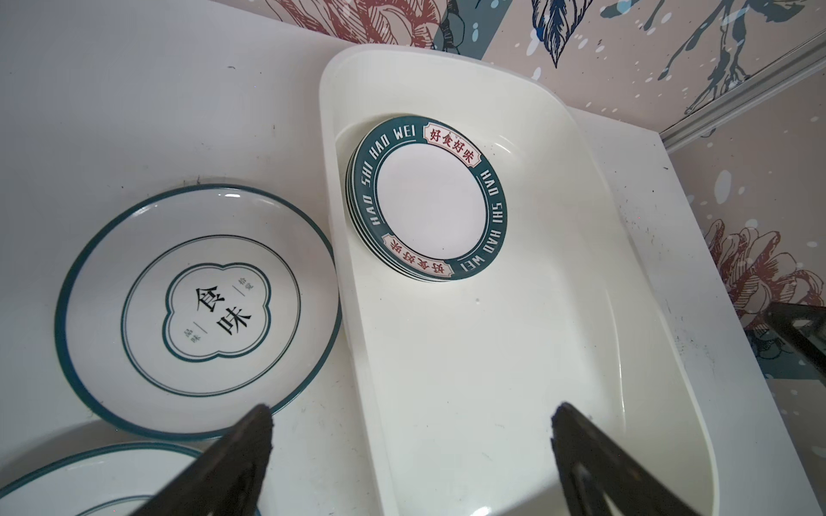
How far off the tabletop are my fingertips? 176 millimetres
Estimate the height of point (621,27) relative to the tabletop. 122 millimetres
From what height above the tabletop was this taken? 274 millimetres
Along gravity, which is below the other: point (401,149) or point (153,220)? Point (153,220)
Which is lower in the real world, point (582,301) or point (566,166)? Point (582,301)
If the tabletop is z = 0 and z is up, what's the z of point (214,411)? 0 millimetres
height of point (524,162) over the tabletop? 20 millimetres
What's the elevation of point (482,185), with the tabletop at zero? 28 millimetres
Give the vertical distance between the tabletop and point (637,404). 36 millimetres
